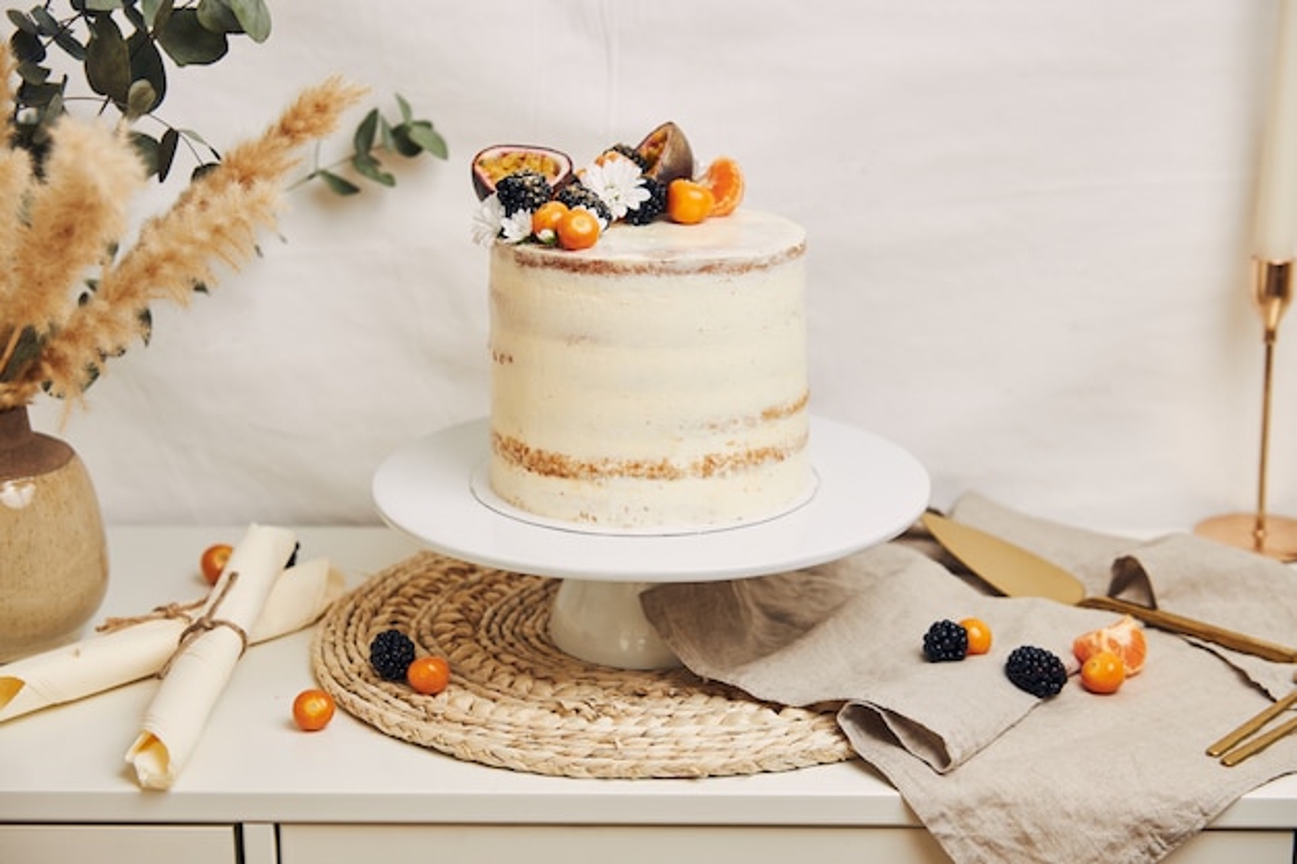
The camera is separated from the passion fruit half seen at (516, 162) by 1.44 m.
The actual distance between the white cake stand seen at (639, 558) and the woven raffia placemat seen at (543, 686) is close to 0.11 m.
From the viewpoint of this photo, the cake with white frosting seen at (651, 376) is 1.32 m away.
From where the picture was taken, the white cake stand seen at (639, 558) is about 1.30 m away.
The real-world distance between the cake with white frosting seen at (651, 376) and the passion fruit half seen at (516, 162) is approximately 0.19 m.
Straight-line distance, the surface at (898, 612) to the surface at (558, 367): 0.24 m.
Measured point to point, the surface at (1188, 562) and the surface at (523, 299) are 0.43 m apart.
The range from the camera to the woven raffia placemat seen at (543, 686) is 1.38 m.
